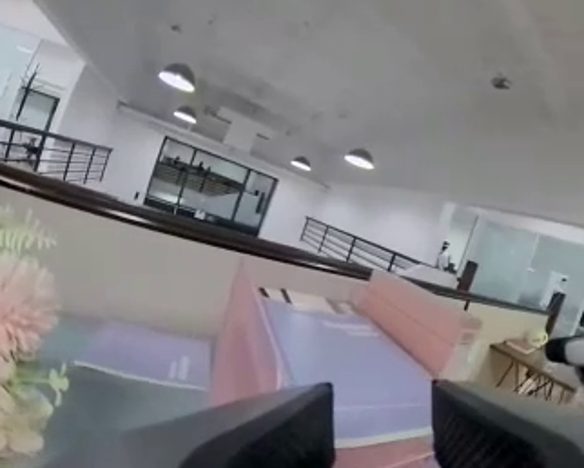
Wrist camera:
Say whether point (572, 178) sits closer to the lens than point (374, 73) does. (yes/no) yes
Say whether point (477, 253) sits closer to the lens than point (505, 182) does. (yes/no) no
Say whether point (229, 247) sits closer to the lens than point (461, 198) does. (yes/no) yes
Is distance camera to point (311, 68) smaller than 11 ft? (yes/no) no
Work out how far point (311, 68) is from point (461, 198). Looks like 10.4 ft.
